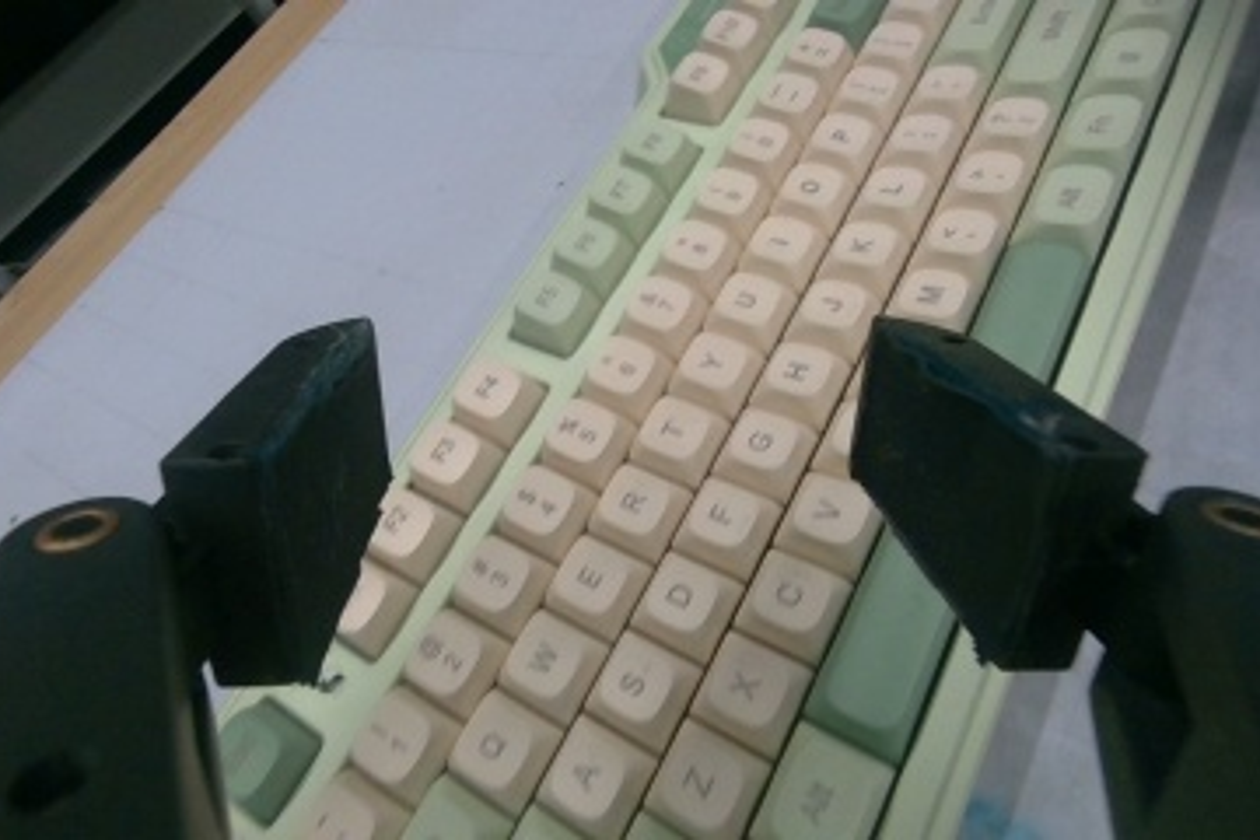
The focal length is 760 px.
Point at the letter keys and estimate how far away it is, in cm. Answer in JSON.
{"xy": [663, 509], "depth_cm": 16.2}
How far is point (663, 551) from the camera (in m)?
0.16
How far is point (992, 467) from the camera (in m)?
0.08
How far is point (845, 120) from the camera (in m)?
0.20
